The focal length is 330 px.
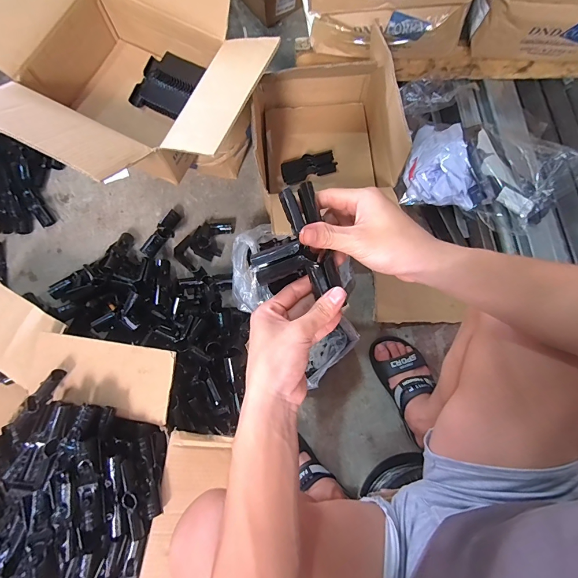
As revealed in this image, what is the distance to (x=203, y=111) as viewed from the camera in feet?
1.966

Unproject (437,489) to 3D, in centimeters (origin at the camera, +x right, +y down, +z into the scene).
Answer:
(22.2, 30.0, 49.6)

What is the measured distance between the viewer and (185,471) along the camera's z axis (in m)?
0.603

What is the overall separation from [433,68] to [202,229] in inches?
26.83

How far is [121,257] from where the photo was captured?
0.767 metres

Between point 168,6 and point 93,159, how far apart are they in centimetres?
37.5

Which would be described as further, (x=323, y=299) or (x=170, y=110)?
(x=170, y=110)

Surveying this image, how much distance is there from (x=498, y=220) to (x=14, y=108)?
0.966 meters

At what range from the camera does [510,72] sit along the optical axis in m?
0.820

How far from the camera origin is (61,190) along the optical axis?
2.865 feet

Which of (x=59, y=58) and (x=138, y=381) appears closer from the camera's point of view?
(x=138, y=381)

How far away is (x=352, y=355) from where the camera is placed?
0.774 meters

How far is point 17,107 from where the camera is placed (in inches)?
21.90

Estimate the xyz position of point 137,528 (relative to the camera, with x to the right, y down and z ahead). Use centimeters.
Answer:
(-25.1, 39.7, 55.1)

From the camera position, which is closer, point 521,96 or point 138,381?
point 138,381

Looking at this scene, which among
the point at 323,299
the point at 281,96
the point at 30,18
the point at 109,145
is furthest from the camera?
the point at 281,96

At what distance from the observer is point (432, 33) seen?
26.56 inches

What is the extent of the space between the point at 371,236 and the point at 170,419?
0.526 m

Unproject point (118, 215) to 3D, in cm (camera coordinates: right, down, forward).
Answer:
(-43.9, -19.0, 85.7)

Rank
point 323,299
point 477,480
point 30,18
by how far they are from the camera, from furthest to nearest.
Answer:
point 30,18
point 477,480
point 323,299

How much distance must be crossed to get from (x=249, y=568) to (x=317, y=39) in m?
0.905

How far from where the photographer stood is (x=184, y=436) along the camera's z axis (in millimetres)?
617

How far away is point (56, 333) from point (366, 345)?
2.094ft
